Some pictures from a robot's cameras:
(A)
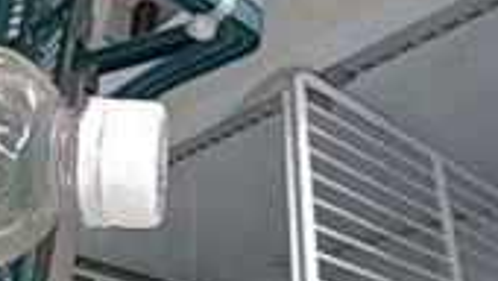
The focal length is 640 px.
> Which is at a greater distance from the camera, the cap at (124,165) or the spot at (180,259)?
It's the spot at (180,259).
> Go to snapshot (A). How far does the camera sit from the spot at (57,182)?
Maybe 5.4 inches.
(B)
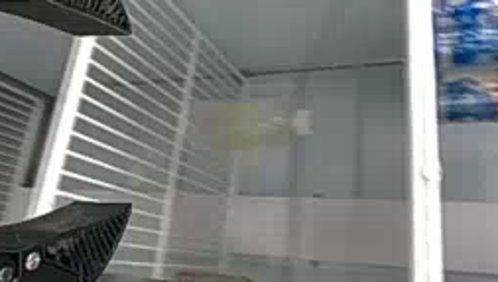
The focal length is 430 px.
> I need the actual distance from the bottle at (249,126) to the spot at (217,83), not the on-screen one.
That's roughly 7.7 inches.
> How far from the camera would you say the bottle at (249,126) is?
19.3 inches, roughly.
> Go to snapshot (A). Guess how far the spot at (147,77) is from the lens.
9.9 inches, roughly.
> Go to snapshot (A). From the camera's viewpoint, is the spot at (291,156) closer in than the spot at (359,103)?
yes
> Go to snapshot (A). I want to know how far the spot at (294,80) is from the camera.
16.6 inches from the camera.
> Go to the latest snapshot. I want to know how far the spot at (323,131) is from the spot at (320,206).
I get 4.5 inches.
